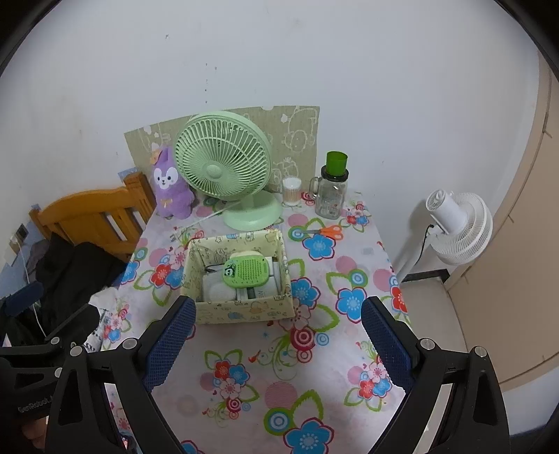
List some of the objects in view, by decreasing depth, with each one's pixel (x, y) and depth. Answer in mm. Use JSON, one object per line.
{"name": "cotton swab container", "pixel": [291, 186], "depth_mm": 596}
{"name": "purple plush toy", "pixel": [174, 197], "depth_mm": 574}
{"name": "orange scissors", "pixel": [334, 232], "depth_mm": 565}
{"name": "glass jar mug", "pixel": [328, 191], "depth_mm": 532}
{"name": "green plastic cup", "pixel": [336, 161], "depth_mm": 474}
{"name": "cream storage box", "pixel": [202, 253], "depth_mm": 454}
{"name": "green desk fan", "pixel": [224, 155], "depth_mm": 368}

